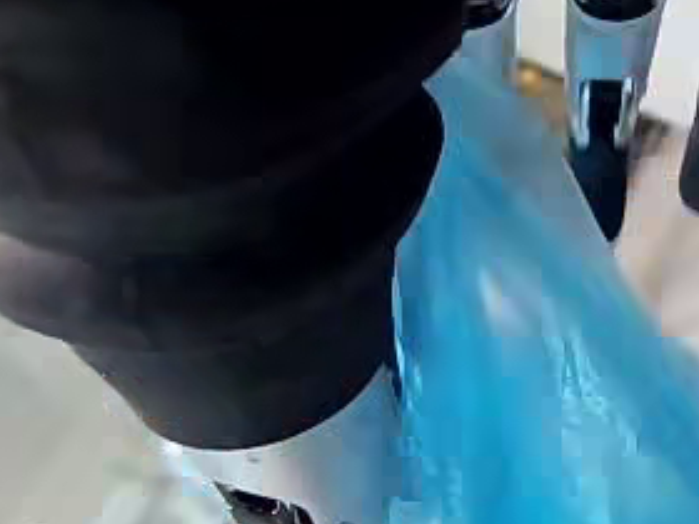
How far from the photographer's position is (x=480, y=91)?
12.3 cm

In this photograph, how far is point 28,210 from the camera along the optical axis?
0.221 feet

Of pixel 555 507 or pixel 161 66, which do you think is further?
pixel 555 507

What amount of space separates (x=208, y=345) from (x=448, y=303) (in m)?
0.054

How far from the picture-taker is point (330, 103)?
0.197 ft

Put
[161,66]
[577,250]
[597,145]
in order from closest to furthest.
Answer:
[161,66], [577,250], [597,145]

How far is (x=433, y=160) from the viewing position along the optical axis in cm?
8.1

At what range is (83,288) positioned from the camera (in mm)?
78

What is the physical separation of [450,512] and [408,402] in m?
0.036

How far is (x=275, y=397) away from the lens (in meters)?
0.114

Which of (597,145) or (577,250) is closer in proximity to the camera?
(577,250)

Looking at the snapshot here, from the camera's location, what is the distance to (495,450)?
159 millimetres

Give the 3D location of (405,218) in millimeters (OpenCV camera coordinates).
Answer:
(6, -5, 79)

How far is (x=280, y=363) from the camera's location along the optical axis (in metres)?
0.101

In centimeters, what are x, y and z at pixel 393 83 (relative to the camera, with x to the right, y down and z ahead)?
(0.4, -1.5, 6.4)

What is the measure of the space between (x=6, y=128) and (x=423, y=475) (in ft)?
0.406

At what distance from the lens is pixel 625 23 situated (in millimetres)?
151

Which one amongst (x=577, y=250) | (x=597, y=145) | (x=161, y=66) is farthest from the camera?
(x=597, y=145)

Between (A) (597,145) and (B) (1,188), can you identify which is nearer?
(B) (1,188)

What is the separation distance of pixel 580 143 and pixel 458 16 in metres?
0.119

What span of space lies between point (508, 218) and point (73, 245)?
0.235 ft

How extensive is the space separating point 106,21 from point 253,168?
0.014m

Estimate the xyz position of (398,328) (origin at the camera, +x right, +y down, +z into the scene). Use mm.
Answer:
(8, 11, 128)
